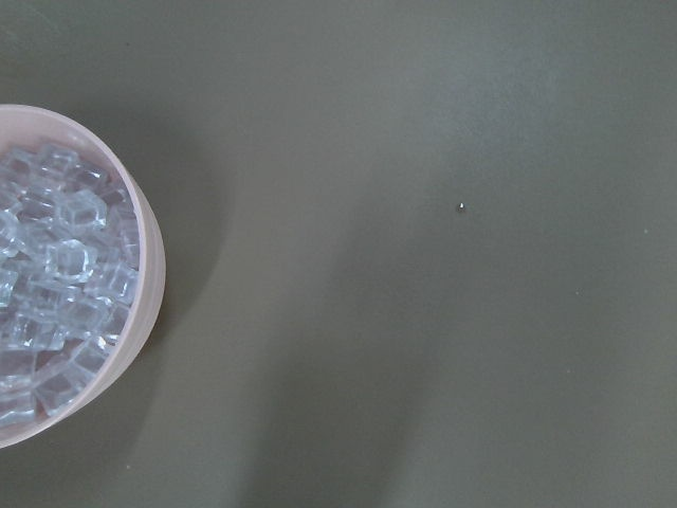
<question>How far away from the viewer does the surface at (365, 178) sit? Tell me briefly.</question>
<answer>About 0.37 meters from the camera.</answer>
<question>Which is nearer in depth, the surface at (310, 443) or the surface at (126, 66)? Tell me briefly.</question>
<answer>Should be the surface at (310, 443).</answer>
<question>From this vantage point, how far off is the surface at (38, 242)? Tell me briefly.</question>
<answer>0.31 meters.</answer>
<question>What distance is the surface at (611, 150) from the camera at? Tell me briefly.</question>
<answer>0.35 meters or so.</answer>
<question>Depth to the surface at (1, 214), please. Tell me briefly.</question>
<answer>Maybe 0.32 meters.</answer>
